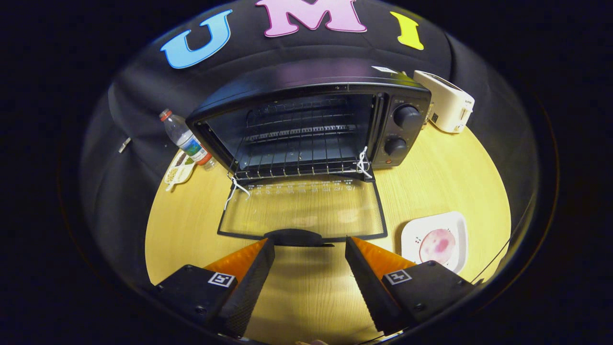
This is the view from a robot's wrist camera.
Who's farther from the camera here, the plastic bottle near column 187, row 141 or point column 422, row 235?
the plastic bottle near column 187, row 141

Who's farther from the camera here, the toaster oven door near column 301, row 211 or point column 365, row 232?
the toaster oven door near column 301, row 211

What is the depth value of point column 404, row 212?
22.8 centimetres

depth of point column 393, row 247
19.7 centimetres

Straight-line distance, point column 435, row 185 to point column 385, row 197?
12.9 centimetres

